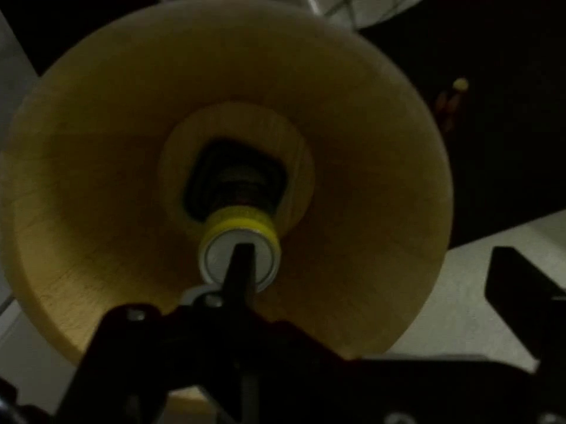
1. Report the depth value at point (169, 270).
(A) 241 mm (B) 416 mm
B
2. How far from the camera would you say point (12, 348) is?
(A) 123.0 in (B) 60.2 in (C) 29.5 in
C
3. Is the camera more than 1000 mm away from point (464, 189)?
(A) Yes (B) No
B
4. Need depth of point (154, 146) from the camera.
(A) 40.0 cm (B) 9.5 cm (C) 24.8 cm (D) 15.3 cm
A
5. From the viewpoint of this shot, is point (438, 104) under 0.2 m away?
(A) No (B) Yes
A
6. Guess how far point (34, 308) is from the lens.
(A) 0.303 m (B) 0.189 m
A
